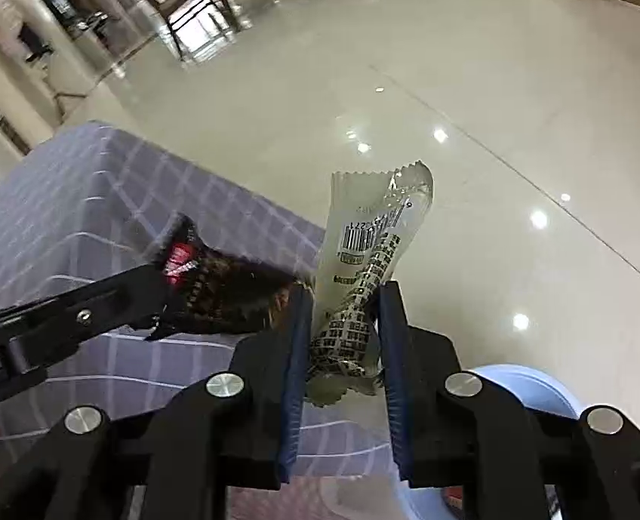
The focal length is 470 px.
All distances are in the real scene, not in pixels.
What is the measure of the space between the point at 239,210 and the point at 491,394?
47.7cm

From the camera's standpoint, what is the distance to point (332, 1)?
2.174m

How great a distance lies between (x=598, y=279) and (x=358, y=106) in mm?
984

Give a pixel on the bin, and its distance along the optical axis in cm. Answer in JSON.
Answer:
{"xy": [530, 387], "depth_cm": 55.6}

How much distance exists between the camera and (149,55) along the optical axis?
3.450 metres

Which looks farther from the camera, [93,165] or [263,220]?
[263,220]

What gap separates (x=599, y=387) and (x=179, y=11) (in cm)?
370.2

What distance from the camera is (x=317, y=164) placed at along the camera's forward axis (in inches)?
54.29

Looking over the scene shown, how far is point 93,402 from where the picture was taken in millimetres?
290

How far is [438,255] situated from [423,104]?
556 mm

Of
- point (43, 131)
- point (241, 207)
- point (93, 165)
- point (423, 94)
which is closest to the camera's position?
point (93, 165)

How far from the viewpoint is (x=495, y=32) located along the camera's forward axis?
133.3 cm

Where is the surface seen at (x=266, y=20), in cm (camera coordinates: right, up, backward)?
(-33.3, 140.9, -248.4)

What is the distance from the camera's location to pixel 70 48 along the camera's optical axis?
3576mm

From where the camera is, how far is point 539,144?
39.19 inches

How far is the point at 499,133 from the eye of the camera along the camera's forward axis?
1078 mm

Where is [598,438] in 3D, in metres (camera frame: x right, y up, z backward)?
(0.047, -0.034, -0.067)

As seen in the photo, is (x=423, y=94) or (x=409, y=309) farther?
(x=423, y=94)
